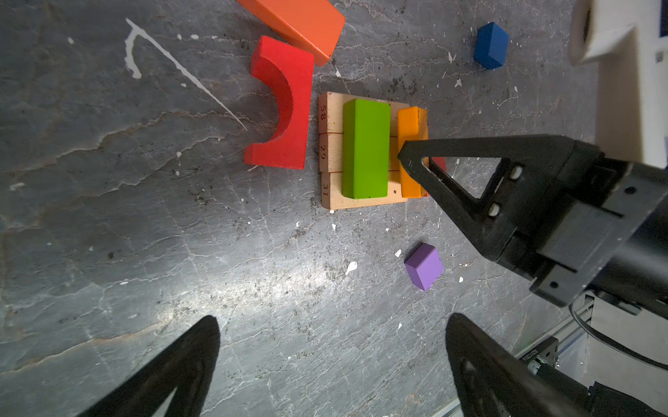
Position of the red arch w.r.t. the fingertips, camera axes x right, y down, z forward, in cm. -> (-2.7, -10.0, 4.3)
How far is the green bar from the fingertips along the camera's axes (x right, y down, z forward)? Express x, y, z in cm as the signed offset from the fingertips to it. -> (2.2, -8.1, 6.0)
